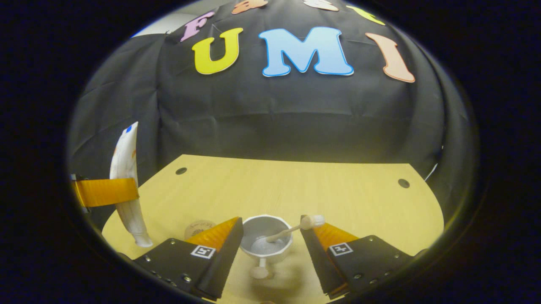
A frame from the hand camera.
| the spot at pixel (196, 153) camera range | 76 cm |
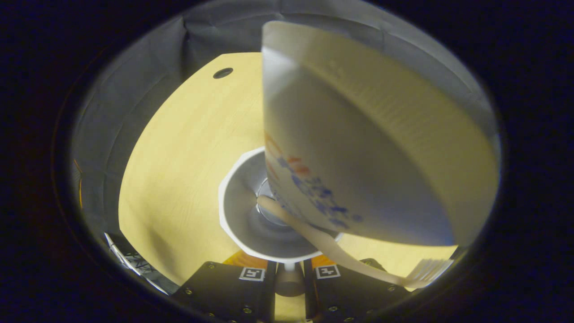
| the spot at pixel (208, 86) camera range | 24 cm |
